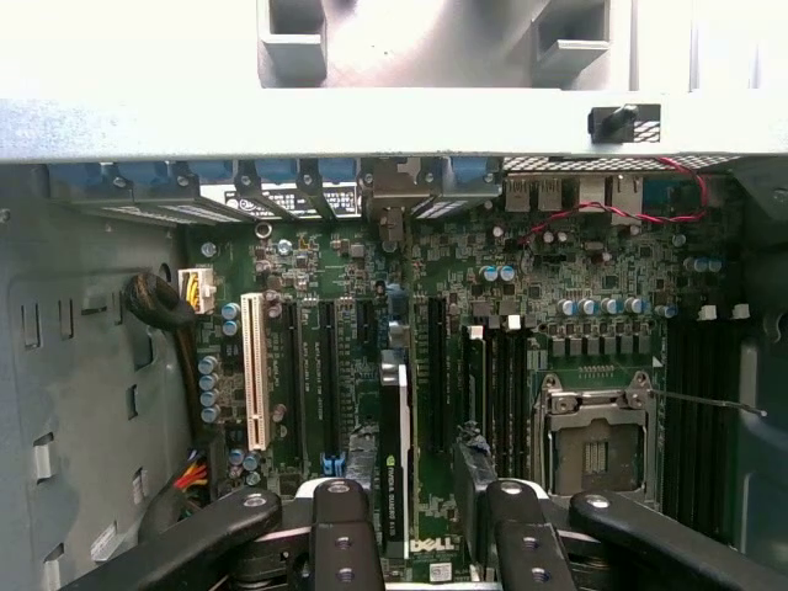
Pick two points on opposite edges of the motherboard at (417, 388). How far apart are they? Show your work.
Physical span ≈ 27.1 cm
Endpoints: (205, 424), (666, 348)
Span in the image = √((666 - 205)² + (424 - 348)²) = 467 px
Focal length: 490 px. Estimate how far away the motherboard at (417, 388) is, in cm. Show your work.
Distance = focal length · physical span / span in the image = 490 · 27.1 / 467 = 28.4 cm
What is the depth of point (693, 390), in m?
0.29
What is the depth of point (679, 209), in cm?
28.2
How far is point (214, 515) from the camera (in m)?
0.09
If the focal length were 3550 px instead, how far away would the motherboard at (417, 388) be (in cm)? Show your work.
Distance = focal length · physical span / span in the image = 3550 · 27.1 / 467 = 206.0 cm
